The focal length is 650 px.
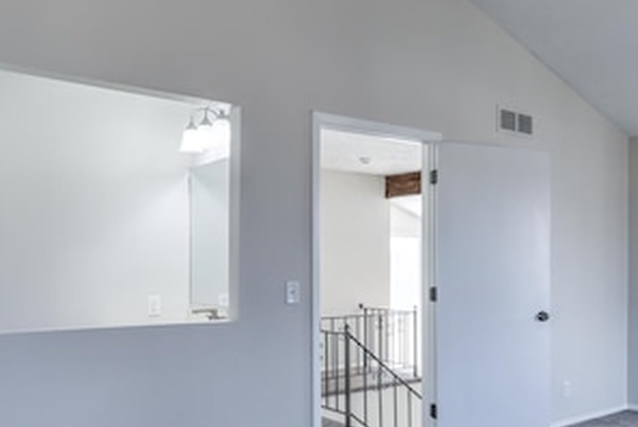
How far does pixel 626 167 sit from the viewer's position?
539 cm

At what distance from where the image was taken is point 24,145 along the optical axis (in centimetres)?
451

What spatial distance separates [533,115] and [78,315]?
3491mm

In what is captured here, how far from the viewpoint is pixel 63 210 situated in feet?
15.3

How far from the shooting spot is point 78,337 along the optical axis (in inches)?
125

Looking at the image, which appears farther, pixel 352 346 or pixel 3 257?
pixel 352 346

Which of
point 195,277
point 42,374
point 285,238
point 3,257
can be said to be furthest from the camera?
point 195,277

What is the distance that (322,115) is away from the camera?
152 inches

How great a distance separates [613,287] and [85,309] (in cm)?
408

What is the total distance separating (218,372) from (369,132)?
1.70m

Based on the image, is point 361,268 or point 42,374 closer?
point 42,374

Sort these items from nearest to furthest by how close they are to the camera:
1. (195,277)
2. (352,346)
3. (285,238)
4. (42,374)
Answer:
1. (42,374)
2. (285,238)
3. (195,277)
4. (352,346)

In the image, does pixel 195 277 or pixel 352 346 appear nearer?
pixel 195 277

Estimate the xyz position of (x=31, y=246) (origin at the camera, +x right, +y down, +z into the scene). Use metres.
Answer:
(-1.73, 0.23, 4.52)

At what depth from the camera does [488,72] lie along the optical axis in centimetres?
459

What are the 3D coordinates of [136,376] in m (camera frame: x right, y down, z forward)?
(-0.83, 0.79, 3.28)

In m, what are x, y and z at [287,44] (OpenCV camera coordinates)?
(-0.14, -0.93, 3.79)

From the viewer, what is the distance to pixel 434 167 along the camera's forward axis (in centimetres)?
428

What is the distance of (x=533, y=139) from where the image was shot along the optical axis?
4788 mm

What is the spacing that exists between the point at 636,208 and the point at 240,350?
3.74m

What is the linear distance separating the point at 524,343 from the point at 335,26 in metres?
2.46

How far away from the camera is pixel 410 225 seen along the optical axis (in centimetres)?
881

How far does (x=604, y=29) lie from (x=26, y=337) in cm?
383
